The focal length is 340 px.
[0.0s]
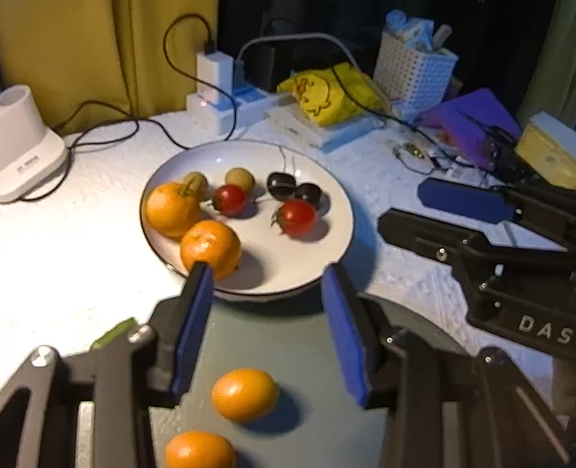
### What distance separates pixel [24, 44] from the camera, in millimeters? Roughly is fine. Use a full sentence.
Pixel [24, 44] is at a depth of 221mm.

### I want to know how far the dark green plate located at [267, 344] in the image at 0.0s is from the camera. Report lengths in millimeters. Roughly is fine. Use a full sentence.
The range from the camera to the dark green plate located at [267, 344] in the image at 0.0s is 220mm.

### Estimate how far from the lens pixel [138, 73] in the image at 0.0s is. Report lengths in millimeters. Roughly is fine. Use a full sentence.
The distance from the camera to pixel [138, 73] in the image at 0.0s is 335mm.

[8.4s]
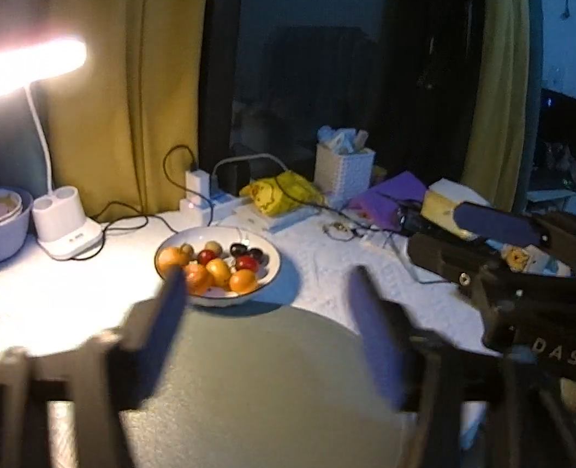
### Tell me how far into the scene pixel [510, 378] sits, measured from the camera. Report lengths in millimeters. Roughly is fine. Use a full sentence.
From the look of it, pixel [510, 378] is 67mm from the camera.

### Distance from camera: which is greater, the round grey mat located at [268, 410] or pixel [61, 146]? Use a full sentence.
Given the round grey mat located at [268, 410] and pixel [61, 146], the farther one from the lens is pixel [61, 146].

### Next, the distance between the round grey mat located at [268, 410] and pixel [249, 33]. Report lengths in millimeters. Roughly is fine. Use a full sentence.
The estimated distance from pixel [249, 33] to the round grey mat located at [268, 410] is 673mm.

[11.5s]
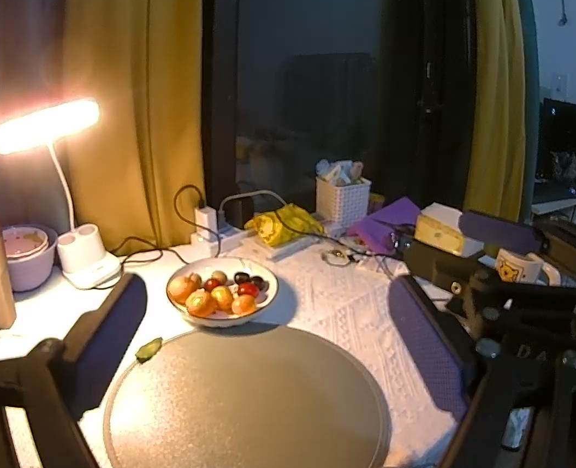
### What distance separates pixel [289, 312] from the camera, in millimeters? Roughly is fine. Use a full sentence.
The range from the camera to pixel [289, 312] is 510mm.

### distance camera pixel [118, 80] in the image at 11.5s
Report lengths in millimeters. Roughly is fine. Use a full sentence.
From the look of it, pixel [118, 80] in the image at 11.5s is 450mm from the camera.

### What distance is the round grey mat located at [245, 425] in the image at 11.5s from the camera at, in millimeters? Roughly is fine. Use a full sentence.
The picture puts the round grey mat located at [245, 425] in the image at 11.5s at a depth of 317mm.

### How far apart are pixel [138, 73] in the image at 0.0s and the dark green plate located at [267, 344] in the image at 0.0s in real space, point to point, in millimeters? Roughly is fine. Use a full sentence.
The segment joining pixel [138, 73] in the image at 0.0s and the dark green plate located at [267, 344] in the image at 0.0s has a length of 331mm.

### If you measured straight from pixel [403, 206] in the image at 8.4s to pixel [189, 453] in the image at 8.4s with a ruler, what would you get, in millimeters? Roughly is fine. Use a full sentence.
Pixel [403, 206] in the image at 8.4s and pixel [189, 453] in the image at 8.4s are 564mm apart.

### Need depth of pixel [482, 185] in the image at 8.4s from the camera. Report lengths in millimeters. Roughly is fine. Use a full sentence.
From where the picture was taken, pixel [482, 185] in the image at 8.4s is about 1018mm away.

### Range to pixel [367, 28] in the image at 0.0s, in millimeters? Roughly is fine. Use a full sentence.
Pixel [367, 28] in the image at 0.0s lies at roughly 568mm from the camera.

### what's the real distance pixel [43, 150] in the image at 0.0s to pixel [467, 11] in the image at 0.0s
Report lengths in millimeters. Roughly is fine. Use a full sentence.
Pixel [43, 150] in the image at 0.0s and pixel [467, 11] in the image at 0.0s sit about 1112mm from each other.

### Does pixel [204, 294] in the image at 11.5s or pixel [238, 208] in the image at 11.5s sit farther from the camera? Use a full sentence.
Of pixel [204, 294] in the image at 11.5s and pixel [238, 208] in the image at 11.5s, the camera is farther from pixel [238, 208] in the image at 11.5s.

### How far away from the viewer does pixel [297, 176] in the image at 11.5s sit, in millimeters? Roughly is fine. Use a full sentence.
Pixel [297, 176] in the image at 11.5s sits 916mm from the camera.

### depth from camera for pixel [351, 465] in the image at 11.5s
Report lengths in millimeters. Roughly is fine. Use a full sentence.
The camera sees pixel [351, 465] in the image at 11.5s at a depth of 274mm.

